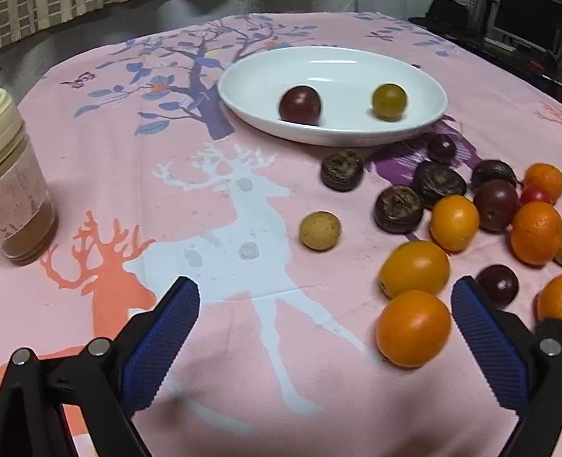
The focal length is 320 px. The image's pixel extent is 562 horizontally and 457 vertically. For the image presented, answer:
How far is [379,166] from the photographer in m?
0.264

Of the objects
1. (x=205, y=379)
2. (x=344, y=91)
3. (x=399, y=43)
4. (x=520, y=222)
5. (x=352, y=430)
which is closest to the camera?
(x=352, y=430)

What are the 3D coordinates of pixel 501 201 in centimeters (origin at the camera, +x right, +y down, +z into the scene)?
(15.7, -1.6, 18.9)

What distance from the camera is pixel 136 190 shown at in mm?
246

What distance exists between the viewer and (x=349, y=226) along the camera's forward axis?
0.220m

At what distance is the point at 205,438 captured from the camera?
127mm

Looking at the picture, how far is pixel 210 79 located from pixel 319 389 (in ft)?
1.308

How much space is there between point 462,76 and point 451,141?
0.274 m

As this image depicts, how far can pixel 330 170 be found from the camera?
0.241 meters

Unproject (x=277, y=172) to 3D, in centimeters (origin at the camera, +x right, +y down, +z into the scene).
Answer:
(-0.3, -4.6, 26.1)

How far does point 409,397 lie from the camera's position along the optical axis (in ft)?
0.446

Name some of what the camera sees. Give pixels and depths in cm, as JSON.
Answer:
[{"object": "monitor", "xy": [530, 13], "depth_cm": 89.2}, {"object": "yellow-green fruit", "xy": [389, 101], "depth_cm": 28.8}, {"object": "table", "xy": [71, 174], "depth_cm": 26.2}, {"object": "white oval plate", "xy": [329, 70], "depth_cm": 39.7}, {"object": "dark plum", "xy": [301, 105], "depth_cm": 27.0}]

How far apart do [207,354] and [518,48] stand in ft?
5.884

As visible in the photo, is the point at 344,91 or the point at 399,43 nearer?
the point at 344,91

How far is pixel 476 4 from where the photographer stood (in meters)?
1.055

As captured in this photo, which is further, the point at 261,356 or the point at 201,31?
the point at 201,31

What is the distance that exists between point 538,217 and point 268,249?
7.29 inches

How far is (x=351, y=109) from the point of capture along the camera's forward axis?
325 mm
